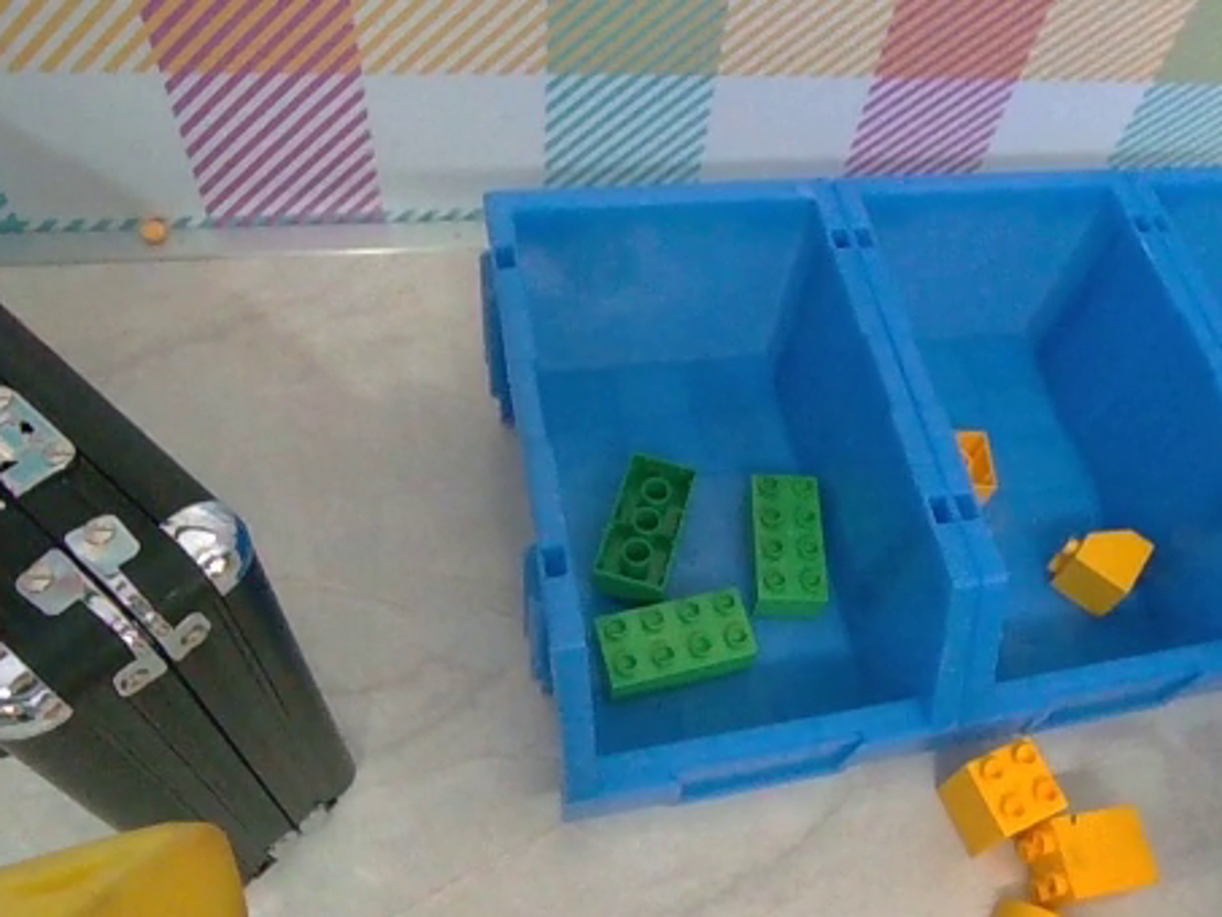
range the black case located at [101, 629] to the green lego located at [789, 548] (inches)	11.7
the green lego located at [789, 548] max extent (inches)	2.6
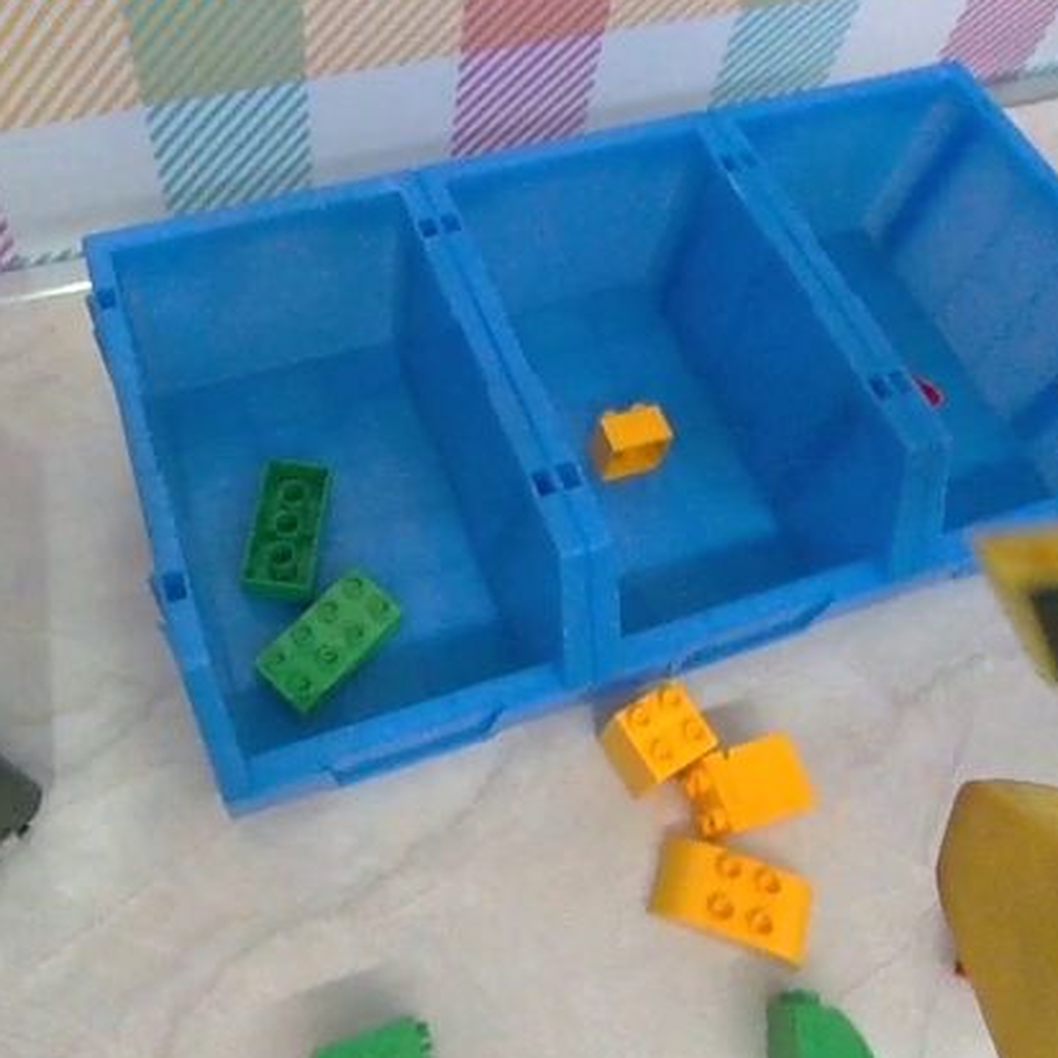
range the green lego located at [352, 621] to the yellow lego located at [710, 890] (inches)	7.3
the yellow lego located at [710, 890] max extent (inches)	2.4
